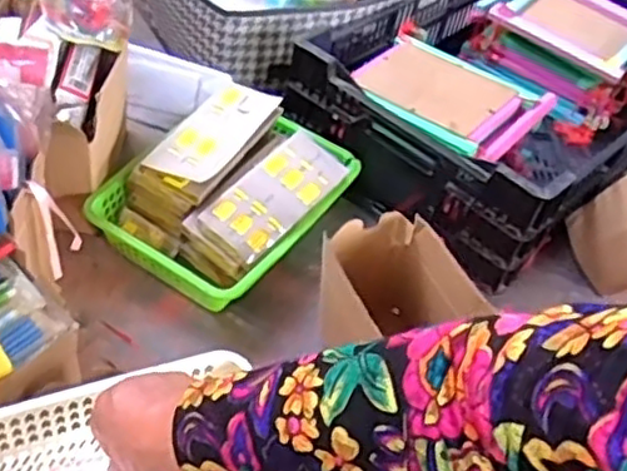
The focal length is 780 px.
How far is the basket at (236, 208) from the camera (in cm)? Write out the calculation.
Edge pixels: (144, 270), (293, 121)
Real size ≈ 27.3 cm
Size in the image = sqrt((293 - 144)^2 + (270 - 121)^2) = 211 px
Depth = focal length * real size / size in the image = 780 * 27.3 / 211 = 100.9 cm
